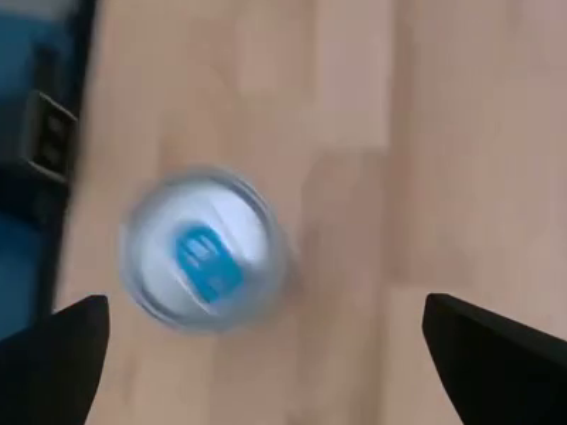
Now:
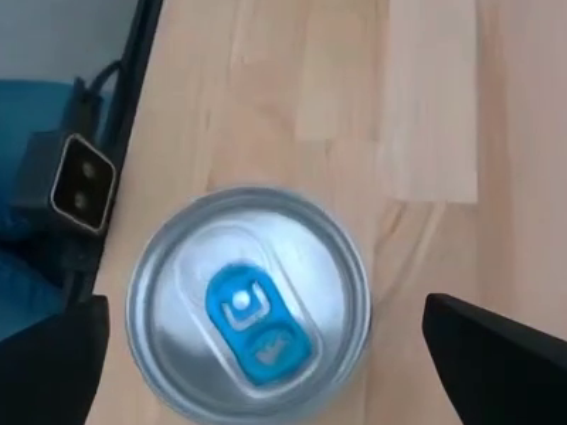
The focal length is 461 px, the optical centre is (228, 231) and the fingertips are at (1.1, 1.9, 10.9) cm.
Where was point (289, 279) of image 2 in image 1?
[231, 235]
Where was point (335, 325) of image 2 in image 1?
[263, 262]
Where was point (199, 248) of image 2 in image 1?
[167, 215]
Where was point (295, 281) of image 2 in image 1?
[235, 235]
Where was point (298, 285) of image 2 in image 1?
[237, 238]
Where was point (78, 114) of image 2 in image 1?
[38, 70]
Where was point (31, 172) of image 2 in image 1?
[2, 130]
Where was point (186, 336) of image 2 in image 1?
[161, 274]
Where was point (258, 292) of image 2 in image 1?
[210, 244]
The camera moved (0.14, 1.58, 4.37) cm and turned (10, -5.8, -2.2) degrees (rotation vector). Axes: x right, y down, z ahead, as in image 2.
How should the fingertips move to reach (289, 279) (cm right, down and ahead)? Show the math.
Same point in image 1: (231, 235)
Lens distortion: small
Corrected for the turn = (231, 235) rotated by (-10, 5.8, 2.2) degrees = (277, 318)
Shift in y = 318 − 279 = 39 px
Pixels from centre = 318 − 231 = 87 px
Depth = (focal length × move down − pixels from centre × move ahead) ÷ shift = (461 × 1.58 − 87 × 4.37) ÷ 39 = (728.38 − 380.19) ÷ 39 = 348.19 ÷ 39 = 8.9 cm
Right of the camera = (x − centre x) × depth ÷ focal length = (289 − 228) × 8.9 ÷ 461 = 1.2 cm
Down from the camera = (y − centre y) × depth ÷ focal length = (279 − 231) × 8.9 ÷ 461 = 0.9 cm
From the fingertips = (right, down, depth) − fingertips = (1.2, 0.9, 8.9) − (1.1, 1.9, 10.9) = (0.1, -1.0, -2.0) cm
Would closing now pinch that exact spot? maybe
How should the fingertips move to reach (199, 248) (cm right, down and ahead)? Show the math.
Same point in image 1: (167, 215)
Lens distortion: small
Corrected for the turn = (167, 215) rotated by (-10, 5.8, 2.2) degrees = (213, 294)
Shift in y = 294 − 248 = 46 px
Pixels from centre = 294 − 231 = 63 px
Depth = (focal length × move down − pixels from centre × move ahead) ÷ shift = (461 × 1.58 − 63 × 4.37) ÷ 46 = (728.38 − 275.31) ÷ 46 = 453.07 ÷ 46 = 9.8 cm
Right of the camera = (x − centre x) × depth ÷ focal length = (199 − 228) × 9.8 ÷ 461 = -0.6 cm
Down from the camera = (y − centre y) × depth ÷ focal length = (248 − 231) × 9.8 ÷ 461 = 0.4 cm
From the fingertips = (right, down, depth) − fingertips = (-0.6, 0.4, 9.8) − (1.1, 1.9, 10.9) = (-1.7, -1.5, -1.1) cm
Would closing now pinch that exact spot? maybe
